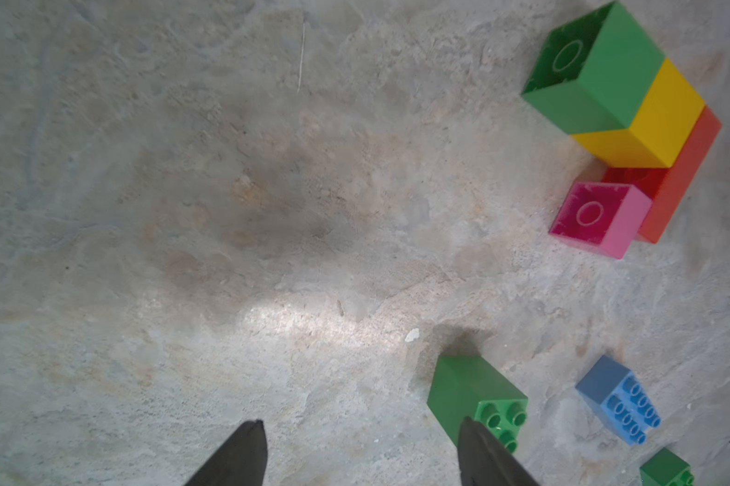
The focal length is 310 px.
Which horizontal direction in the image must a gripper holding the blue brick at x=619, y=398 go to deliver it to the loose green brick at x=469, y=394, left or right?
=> Left
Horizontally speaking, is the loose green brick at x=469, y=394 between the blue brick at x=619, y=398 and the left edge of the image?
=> Yes
